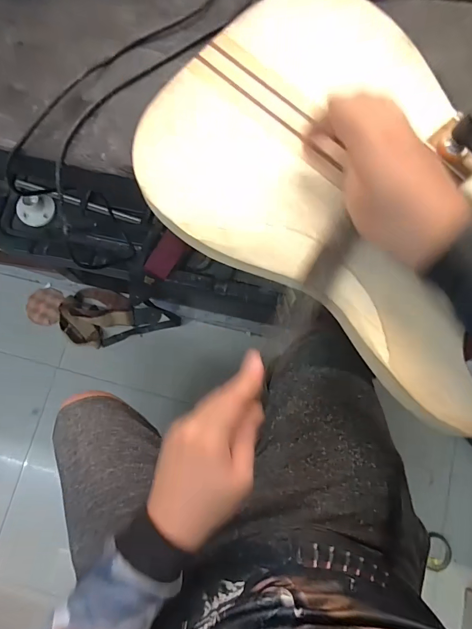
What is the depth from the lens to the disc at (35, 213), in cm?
81.7
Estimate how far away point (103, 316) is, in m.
1.104
